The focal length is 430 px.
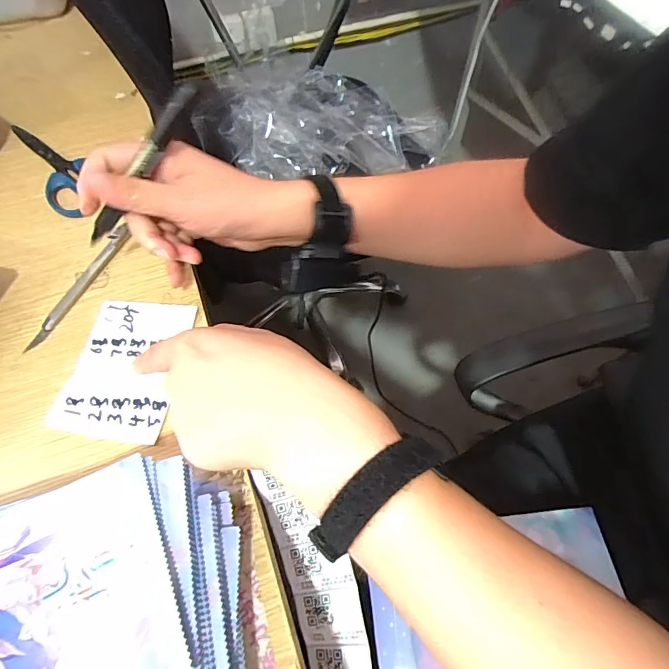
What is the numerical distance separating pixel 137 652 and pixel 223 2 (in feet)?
4.822

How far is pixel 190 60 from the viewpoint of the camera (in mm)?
1241

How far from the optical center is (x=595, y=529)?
0.381m

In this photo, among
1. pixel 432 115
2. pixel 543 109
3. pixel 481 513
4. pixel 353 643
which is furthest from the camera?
pixel 432 115

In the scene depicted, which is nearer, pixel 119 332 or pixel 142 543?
pixel 142 543

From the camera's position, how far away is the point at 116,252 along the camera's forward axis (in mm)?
409

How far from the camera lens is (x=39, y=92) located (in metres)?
0.550

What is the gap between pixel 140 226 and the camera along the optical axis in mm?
332

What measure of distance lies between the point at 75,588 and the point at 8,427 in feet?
0.539

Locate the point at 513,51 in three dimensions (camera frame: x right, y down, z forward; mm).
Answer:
(703, -1111, 1696)

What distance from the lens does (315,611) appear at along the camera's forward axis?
33.7cm

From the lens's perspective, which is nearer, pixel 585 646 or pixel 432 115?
pixel 585 646

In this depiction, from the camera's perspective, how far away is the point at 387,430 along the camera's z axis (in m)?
0.235

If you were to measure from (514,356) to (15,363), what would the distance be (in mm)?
513

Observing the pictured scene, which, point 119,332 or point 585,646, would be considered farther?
point 119,332

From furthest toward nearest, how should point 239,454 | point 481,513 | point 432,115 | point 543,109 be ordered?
point 432,115 > point 543,109 > point 239,454 > point 481,513

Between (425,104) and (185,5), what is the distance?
3.048ft

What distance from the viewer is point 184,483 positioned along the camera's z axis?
0.258 m

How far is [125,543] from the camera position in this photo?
0.768ft

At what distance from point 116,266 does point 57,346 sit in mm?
90

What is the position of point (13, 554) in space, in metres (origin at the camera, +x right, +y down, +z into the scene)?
(-0.173, 0.118, 0.232)

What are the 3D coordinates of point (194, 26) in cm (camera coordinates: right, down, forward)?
(-39.5, -86.9, 121.7)

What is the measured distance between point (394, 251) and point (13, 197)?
1.321 ft
